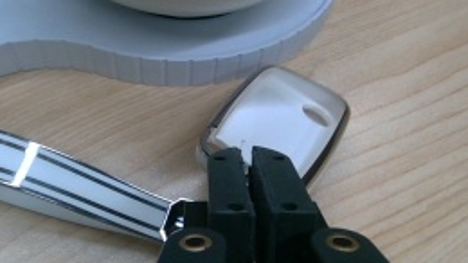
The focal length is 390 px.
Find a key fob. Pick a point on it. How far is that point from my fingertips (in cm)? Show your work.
Where the fingertips would meet: at (240, 184), depth ≈ 11.4 cm
Key fob: at (276, 123), depth ≈ 14.2 cm
Ahead = object depth − fingertip depth = 14.2 − 11.4 = 2.8 cm
Right of the fingertips ≈ 1.5 cm
Down from the fingertips ≈ -2.0 cm
Distance = √(ahead² + right² + down²) = √(2.8² + 1.5² + (-2.0)²) = 3.8 cm
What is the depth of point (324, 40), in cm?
18.4
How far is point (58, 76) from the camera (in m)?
0.161
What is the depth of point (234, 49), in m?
0.159
